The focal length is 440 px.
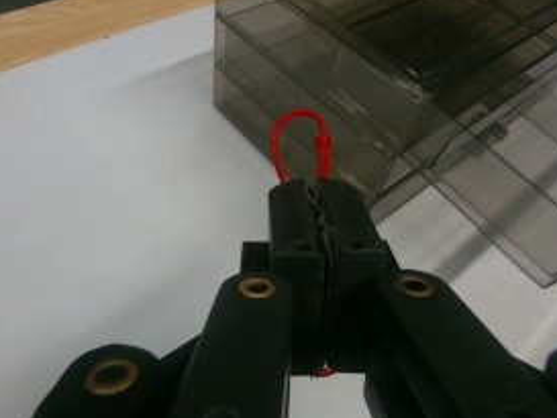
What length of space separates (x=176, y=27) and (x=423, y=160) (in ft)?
0.791

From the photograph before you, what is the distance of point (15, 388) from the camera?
18.5cm

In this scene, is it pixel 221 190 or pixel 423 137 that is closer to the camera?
pixel 423 137

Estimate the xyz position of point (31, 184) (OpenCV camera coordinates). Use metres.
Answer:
(-0.138, -0.014, 0.243)

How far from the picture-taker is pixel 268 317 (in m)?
0.067

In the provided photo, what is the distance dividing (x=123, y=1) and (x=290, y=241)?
1.255 ft

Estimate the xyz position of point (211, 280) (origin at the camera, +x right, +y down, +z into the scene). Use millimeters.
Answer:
(-34, 36, 226)

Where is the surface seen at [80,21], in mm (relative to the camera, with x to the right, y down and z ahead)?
(-165, -157, 362)

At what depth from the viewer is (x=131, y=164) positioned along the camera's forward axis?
0.260 meters

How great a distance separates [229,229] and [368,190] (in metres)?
0.078

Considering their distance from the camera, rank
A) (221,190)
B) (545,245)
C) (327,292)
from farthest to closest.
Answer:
(221,190), (545,245), (327,292)

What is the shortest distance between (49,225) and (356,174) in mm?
161

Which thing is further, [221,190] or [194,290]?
[221,190]

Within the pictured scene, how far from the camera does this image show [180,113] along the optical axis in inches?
11.40

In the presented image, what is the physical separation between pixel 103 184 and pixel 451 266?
0.203m

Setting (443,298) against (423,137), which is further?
(423,137)

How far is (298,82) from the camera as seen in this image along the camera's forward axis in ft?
0.709

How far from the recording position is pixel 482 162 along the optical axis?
0.560 feet

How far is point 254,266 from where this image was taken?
87 mm

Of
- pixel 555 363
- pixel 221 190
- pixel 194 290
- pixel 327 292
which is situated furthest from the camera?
pixel 221 190

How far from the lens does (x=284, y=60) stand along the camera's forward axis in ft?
0.708

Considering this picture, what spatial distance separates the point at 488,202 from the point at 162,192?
16.8 cm

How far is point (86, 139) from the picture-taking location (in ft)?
0.874
